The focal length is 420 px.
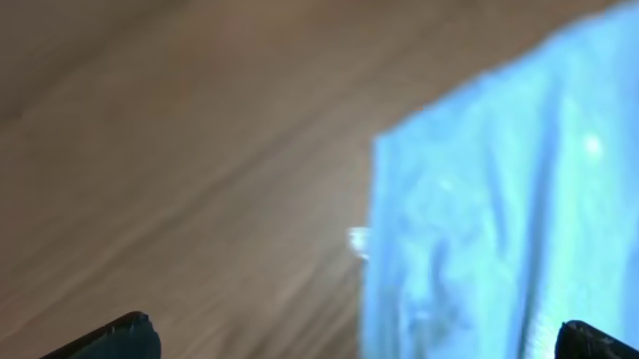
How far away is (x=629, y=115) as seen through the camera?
11.10 inches

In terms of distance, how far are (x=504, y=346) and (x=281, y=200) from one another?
172 millimetres

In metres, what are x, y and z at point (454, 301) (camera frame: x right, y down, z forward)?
(0.086, 0.077, 0.261)

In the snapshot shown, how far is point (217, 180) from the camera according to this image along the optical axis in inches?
12.21

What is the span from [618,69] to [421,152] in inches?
6.38

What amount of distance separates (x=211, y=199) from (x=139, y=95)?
108mm

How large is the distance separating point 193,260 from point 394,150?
159 mm

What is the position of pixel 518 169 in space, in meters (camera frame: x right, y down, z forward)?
(0.138, -0.007, 0.281)

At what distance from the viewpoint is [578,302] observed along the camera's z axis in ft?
0.816

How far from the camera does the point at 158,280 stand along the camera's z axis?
0.294m

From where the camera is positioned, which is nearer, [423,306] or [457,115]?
[423,306]

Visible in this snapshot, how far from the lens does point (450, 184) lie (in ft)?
0.934

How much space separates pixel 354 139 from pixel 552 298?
0.551 feet

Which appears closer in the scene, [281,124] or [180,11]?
[281,124]

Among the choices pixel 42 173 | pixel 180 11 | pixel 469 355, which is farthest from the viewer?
pixel 180 11

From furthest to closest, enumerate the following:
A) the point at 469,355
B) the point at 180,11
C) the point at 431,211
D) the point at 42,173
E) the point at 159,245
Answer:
1. the point at 180,11
2. the point at 42,173
3. the point at 159,245
4. the point at 431,211
5. the point at 469,355

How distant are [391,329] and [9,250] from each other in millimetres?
272

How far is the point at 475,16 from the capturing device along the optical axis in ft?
1.062

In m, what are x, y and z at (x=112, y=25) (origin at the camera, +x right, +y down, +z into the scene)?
(-0.167, -0.125, 0.359)

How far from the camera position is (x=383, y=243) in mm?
279

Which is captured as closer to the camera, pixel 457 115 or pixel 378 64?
pixel 457 115

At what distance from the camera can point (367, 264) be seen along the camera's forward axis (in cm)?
27.6

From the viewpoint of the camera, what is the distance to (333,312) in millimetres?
270
